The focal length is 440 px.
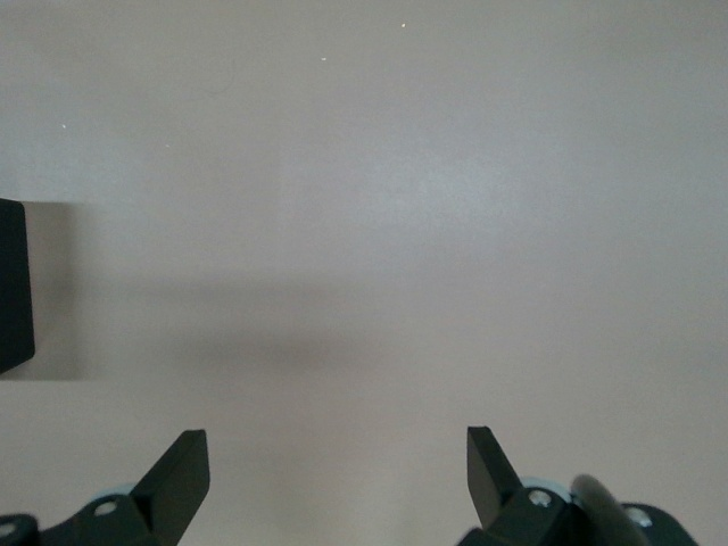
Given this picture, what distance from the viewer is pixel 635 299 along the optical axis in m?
0.621

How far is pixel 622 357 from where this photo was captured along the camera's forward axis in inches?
24.79

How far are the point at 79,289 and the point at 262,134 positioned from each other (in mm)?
340

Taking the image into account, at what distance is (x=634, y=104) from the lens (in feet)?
1.945

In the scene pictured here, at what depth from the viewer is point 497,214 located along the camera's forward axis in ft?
1.997

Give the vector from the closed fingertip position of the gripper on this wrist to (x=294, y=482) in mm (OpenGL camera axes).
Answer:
(-97, -249, -485)

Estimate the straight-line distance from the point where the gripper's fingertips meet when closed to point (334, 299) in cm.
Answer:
45.9

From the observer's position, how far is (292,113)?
1.949ft

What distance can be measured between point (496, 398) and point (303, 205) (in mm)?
390

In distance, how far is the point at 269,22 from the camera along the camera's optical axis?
58.2cm

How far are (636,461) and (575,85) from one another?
1.797ft

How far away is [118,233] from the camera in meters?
0.611

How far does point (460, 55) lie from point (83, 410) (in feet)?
2.400

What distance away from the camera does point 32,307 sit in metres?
0.618

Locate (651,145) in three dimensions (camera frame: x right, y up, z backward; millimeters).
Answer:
(390, 178, -598)

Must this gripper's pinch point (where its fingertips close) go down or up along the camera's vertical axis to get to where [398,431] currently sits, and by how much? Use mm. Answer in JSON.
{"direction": "down", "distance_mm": 169}

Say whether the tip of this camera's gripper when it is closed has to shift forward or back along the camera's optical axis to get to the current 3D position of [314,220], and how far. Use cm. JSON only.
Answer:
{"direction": "forward", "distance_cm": 44.5}

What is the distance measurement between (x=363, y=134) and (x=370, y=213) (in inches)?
4.19

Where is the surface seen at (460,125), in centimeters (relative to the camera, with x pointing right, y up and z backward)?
(12.6, 20.2, -59.6)

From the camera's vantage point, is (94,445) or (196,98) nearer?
(196,98)

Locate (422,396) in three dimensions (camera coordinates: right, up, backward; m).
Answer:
(0.080, -0.176, -0.635)

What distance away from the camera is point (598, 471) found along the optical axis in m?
0.647

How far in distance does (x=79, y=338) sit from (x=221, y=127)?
1.191 feet

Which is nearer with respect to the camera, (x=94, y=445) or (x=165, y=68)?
(x=165, y=68)
